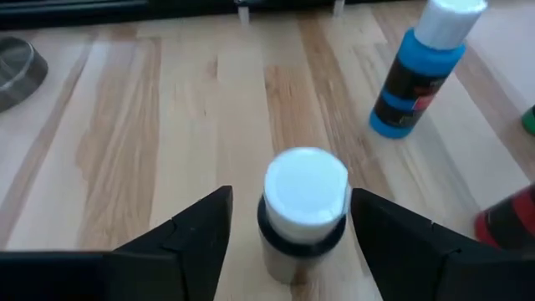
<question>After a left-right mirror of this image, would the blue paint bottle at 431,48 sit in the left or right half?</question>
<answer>Left.</answer>
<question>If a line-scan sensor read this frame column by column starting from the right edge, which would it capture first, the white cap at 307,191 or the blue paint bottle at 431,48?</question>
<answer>The blue paint bottle.</answer>
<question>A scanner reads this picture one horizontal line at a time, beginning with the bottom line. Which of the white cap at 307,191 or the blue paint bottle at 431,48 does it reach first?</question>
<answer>The white cap.</answer>
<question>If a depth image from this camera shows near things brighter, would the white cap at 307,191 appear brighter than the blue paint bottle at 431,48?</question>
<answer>Yes.</answer>
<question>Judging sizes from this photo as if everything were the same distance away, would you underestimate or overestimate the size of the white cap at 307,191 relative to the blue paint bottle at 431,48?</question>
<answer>Overestimate.</answer>
